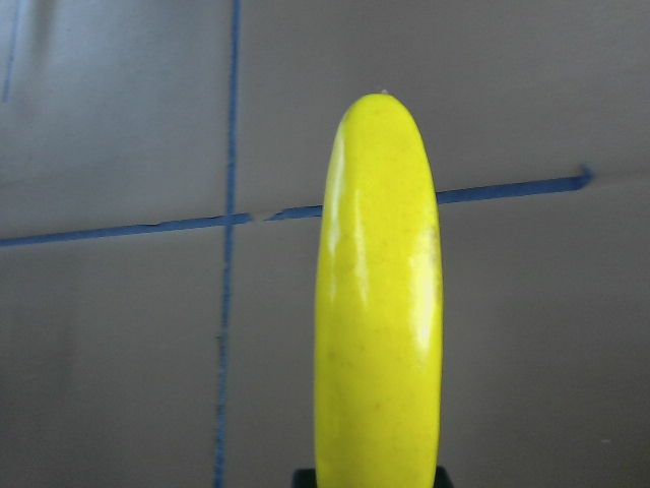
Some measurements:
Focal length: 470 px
point (x=633, y=76) distance from lens: 33.1 cm.
farther from viewpoint point (x=630, y=459) vs point (x=141, y=117): Point (x=141, y=117).
further back: point (x=504, y=442) or point (x=139, y=230): Point (x=139, y=230).
depth to point (x=309, y=121): 44.0 cm.
